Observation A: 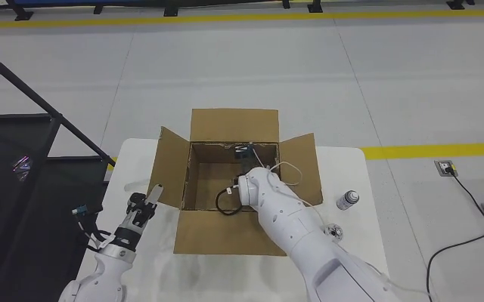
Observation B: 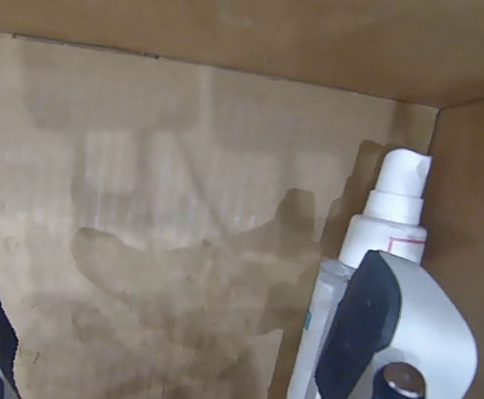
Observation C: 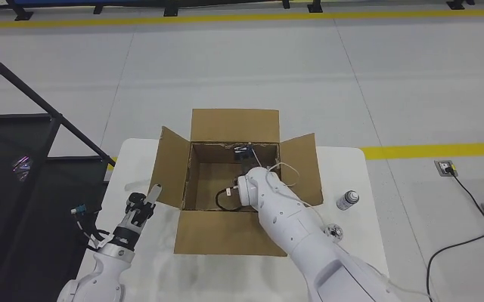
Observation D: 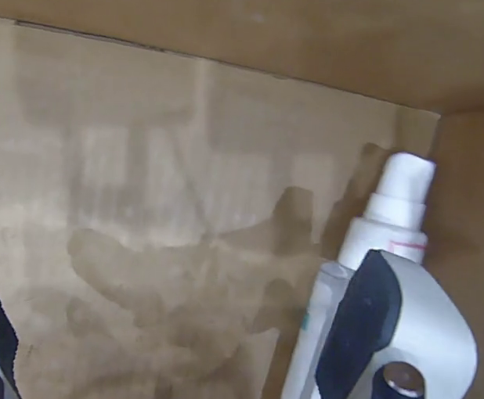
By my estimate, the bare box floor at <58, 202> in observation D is 0.15 m from the camera.
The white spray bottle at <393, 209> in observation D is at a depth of 0.15 m.
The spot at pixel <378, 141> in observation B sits 0.16 m from the camera.
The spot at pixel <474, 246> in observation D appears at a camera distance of 0.13 m.
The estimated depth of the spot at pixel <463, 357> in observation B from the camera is 0.08 m.
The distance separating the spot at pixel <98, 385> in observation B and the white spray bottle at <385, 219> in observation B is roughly 0.14 m.
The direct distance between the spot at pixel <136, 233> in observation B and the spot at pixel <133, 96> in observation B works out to 0.06 m.
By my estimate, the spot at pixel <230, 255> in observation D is 0.16 m from the camera.
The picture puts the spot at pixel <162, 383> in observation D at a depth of 0.16 m.
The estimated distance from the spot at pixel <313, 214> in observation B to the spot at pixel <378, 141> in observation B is 0.04 m.
